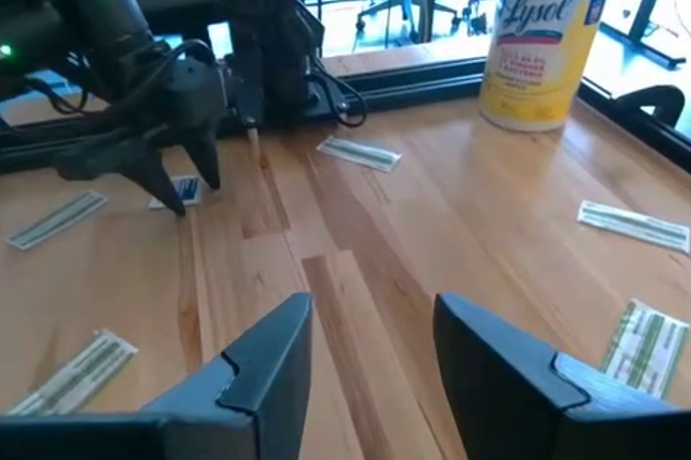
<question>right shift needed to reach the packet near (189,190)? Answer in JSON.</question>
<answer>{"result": false}</answer>
